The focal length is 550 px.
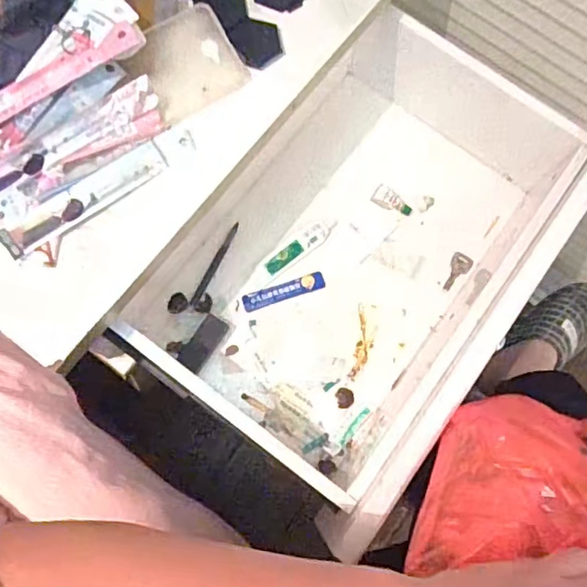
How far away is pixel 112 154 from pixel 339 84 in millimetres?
363

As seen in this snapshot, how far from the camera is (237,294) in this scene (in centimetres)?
63.8

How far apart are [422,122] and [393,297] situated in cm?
22.9

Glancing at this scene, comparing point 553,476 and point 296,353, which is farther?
point 296,353

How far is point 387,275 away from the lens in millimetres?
657

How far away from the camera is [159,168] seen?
476 millimetres

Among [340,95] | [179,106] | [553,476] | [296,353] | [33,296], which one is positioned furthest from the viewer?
[340,95]

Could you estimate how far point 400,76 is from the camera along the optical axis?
665mm

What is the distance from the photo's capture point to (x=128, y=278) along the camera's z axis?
17.98 inches

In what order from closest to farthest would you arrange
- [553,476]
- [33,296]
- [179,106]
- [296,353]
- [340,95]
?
[553,476]
[33,296]
[179,106]
[296,353]
[340,95]

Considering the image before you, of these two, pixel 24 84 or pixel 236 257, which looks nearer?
pixel 24 84

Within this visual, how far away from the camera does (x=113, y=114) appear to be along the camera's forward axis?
0.468 m

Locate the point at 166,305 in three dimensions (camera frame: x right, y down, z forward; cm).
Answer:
(-14.5, 1.3, 63.2)

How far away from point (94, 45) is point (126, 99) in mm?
47

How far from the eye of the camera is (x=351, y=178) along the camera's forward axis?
673 millimetres

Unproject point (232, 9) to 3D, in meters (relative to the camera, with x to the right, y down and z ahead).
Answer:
(-0.058, -0.269, 0.522)

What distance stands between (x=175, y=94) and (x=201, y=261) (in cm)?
20.7

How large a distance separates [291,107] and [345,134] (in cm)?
19.8

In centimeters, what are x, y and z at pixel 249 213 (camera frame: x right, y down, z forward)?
(-5.3, -9.5, 66.1)

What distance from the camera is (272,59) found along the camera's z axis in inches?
20.15

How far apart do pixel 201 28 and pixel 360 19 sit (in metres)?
0.149

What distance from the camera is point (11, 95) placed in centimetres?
45.6

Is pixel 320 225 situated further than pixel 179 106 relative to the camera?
Yes
